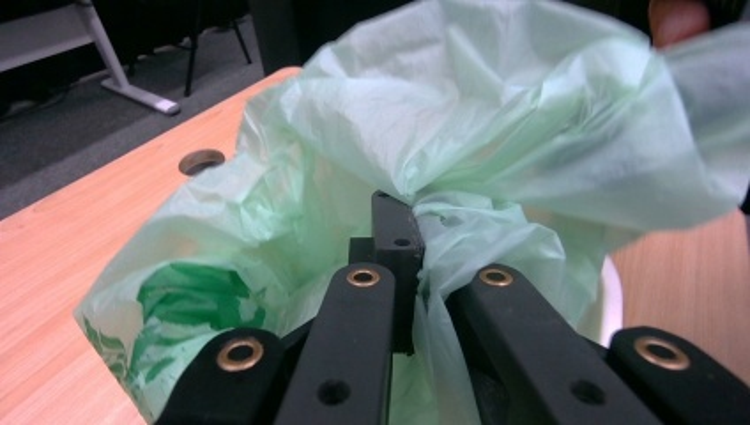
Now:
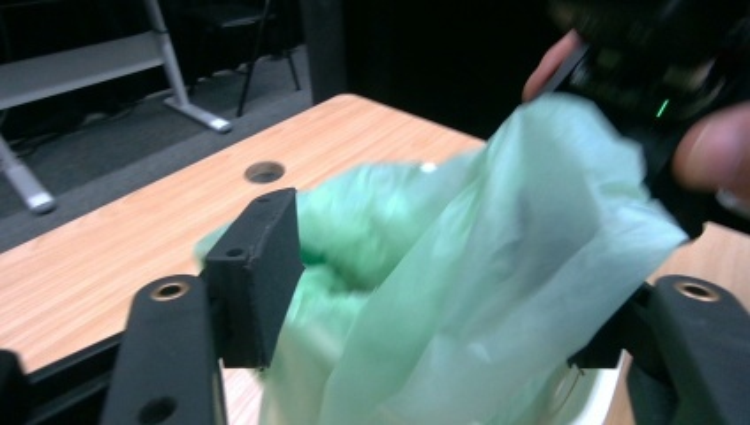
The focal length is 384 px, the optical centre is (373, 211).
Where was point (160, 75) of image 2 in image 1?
[93, 54]
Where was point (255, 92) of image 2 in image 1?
[203, 69]
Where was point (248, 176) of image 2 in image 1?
[183, 168]
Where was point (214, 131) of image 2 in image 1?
[162, 114]
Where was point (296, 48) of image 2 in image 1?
[243, 18]
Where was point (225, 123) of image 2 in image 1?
[172, 104]
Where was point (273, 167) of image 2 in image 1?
[212, 155]
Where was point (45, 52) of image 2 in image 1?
out of view
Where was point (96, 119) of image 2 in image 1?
[23, 108]
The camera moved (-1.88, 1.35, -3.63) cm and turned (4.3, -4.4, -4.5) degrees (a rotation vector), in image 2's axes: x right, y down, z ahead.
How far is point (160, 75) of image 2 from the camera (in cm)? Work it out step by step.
In image 1: (93, 54)
Lens distortion: small
With the camera's turn undone = (93, 54) rotated by (-4.3, 4.4, 4.5) degrees = (154, 75)
Shift in x = 154 - 160 = -6 px, too small to triangulate
Depth by eye: about 204.7 cm
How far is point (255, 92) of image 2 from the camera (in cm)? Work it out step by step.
In image 1: (203, 69)
Lens distortion: small
With the camera's turn undone = (203, 69) rotated by (-4.3, 4.4, 4.5) degrees = (251, 93)
Shift in x = 251 - 255 = -4 px, too small to triangulate
Depth by eye: about 213.5 cm
